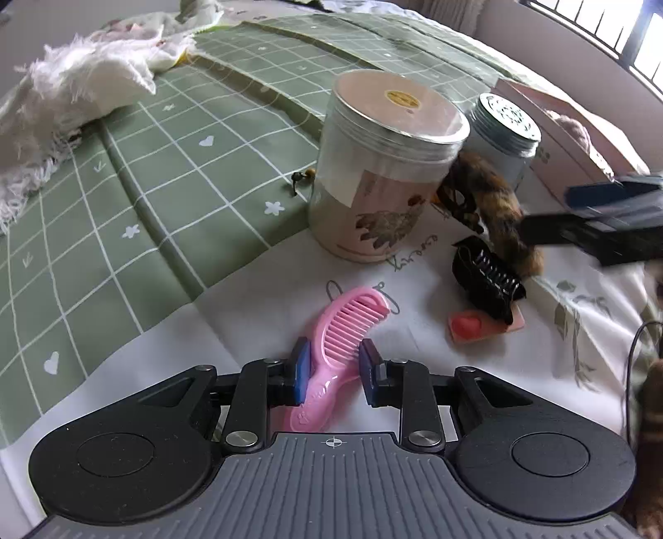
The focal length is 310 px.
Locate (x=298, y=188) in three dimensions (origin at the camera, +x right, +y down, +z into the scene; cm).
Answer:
(-2.5, -6.5, 22.7)

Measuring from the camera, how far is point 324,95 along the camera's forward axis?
314 millimetres

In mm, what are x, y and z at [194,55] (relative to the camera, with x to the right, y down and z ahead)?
(-206, -328, 345)

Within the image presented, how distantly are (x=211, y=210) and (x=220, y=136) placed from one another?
9.1 cm

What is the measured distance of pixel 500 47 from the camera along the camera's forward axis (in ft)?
3.991

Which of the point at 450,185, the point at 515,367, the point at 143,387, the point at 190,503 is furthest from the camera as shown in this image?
the point at 450,185

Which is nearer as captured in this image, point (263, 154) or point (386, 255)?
point (386, 255)

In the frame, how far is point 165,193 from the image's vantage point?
20.4 centimetres

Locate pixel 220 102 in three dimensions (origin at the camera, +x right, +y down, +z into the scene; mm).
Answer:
(-119, -183, 279)

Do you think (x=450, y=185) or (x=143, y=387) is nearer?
(x=143, y=387)

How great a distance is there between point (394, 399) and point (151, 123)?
0.324m

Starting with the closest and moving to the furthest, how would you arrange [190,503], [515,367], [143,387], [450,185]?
[190,503] < [143,387] < [515,367] < [450,185]

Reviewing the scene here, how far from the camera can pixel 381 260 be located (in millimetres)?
206

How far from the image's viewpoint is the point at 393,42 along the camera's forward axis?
48.5cm

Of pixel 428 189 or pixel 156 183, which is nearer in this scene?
pixel 428 189

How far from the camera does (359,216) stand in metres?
0.169

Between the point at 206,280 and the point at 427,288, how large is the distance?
0.459 feet

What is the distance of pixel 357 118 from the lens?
125mm

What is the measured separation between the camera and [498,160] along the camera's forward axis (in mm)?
222

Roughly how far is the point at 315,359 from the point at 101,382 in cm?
12.3

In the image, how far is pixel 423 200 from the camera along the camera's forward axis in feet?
0.529

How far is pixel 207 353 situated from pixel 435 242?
0.567 feet

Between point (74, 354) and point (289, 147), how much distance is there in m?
0.229
